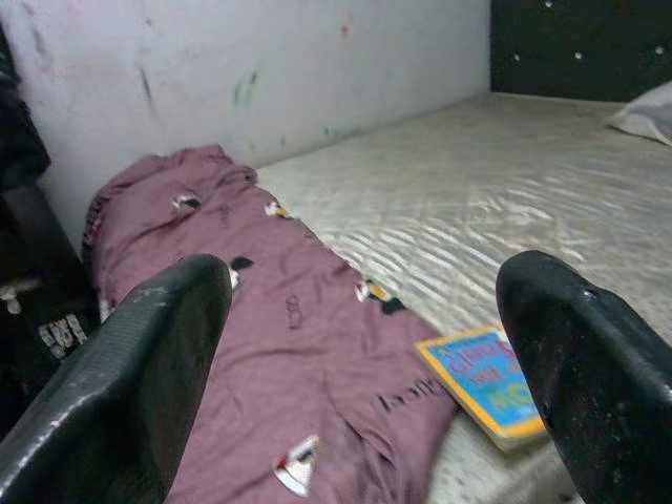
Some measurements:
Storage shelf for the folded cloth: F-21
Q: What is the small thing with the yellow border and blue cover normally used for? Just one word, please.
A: Reading
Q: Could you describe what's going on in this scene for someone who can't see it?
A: Two dark gripper fingers reach in from the bottom corners over a pale surface that looks like a plastic-covered mattress. A mauve printed cloth is spread across the left and middle, with a small colorful book near its edge. Behind them is a scuffed whitish wall, with a dark panel at the upper right.
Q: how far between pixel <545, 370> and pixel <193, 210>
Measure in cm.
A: Between pixel <545, 370> and pixel <193, 210>, the distance is 116.1 centimetres.
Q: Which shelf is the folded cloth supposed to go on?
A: The folded cloth should go on shelf F-21.
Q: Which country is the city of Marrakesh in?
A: Marrakesh is in Morocco.
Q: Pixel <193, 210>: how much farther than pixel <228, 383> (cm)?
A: Seen from the camera, pixel <193, 210> lies further off than pixel <228, 383> by about 53.3 centimetres.
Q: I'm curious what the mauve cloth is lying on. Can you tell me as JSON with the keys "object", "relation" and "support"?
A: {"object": "mauve cloth", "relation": "on", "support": "pale mattress-like surface"}
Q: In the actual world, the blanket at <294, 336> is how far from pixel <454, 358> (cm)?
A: The blanket at <294, 336> and pixel <454, 358> sit about 24.9 centimetres from each other.
